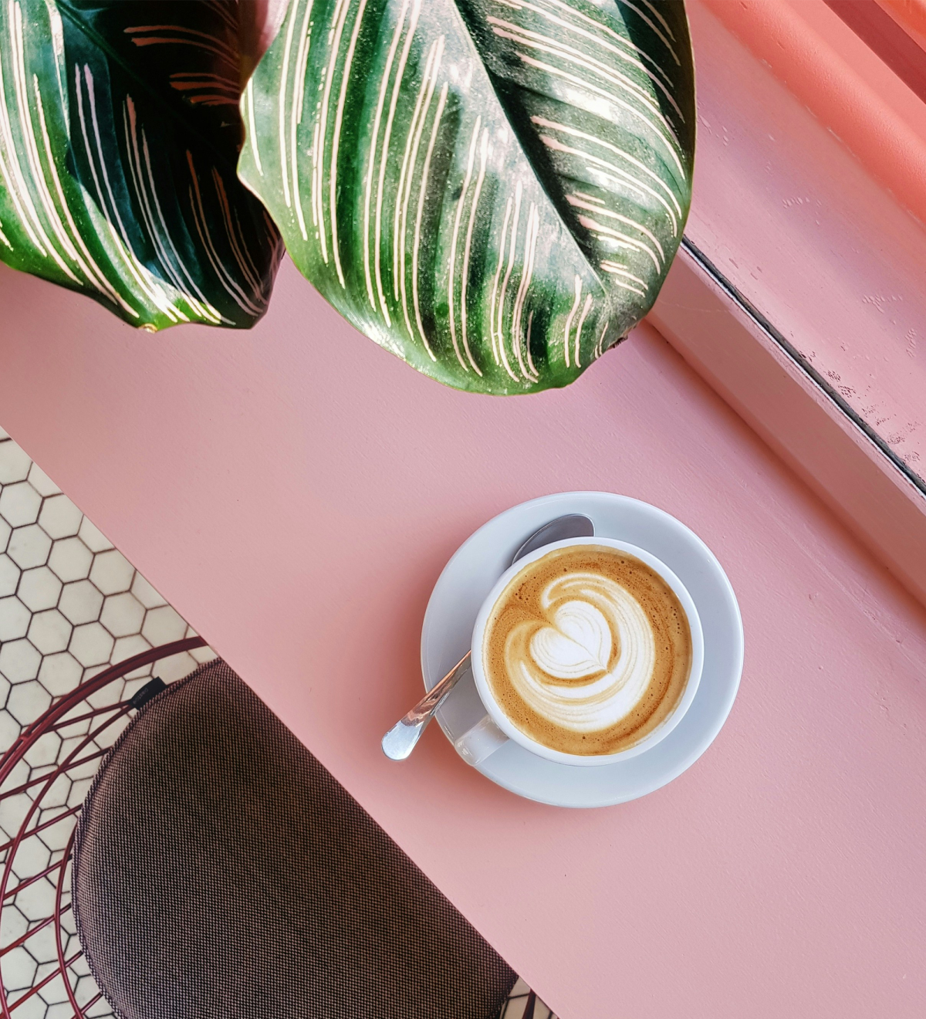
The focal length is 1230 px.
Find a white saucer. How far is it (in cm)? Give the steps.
Pixel: (494, 563)
Opposite edges: (445, 569), (723, 722)
Apparent size = sqrt((723 - 445)^2 + (722 - 569)^2) = 317 px
True size: about 14.5 cm
Depth = focal length * true size / apparent size = 1230 * 14.5 / 317 = 56.3 cm
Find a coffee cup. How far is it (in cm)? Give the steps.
Pixel: (570, 653)
Opposite edges: (461, 755), (678, 580)
Apparent size = sqrt((678 - 461)^2 + (755 - 580)^2) = 279 px
True size: about 12.3 cm
Depth = focal length * true size / apparent size = 1230 * 12.3 / 279 = 54.2 cm
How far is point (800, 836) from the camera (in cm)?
57.7
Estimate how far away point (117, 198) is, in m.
0.434
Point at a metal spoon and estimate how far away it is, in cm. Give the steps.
Pixel: (442, 687)
Opposite edges: (387, 756), (572, 513)
Apparent size = sqrt((572 - 387)^2 + (756 - 513)^2) = 305 px
True size: about 13.8 cm
Depth = focal length * true size / apparent size = 1230 * 13.8 / 305 = 55.7 cm
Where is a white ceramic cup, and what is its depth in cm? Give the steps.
Pixel: (501, 722)
Opposite edges: (457, 746), (689, 595)
Apparent size = sqrt((689 - 457)^2 + (746 - 595)^2) = 277 px
True size: about 11.9 cm
Depth = focal length * true size / apparent size = 1230 * 11.9 / 277 = 52.8 cm
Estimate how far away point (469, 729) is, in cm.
55.5
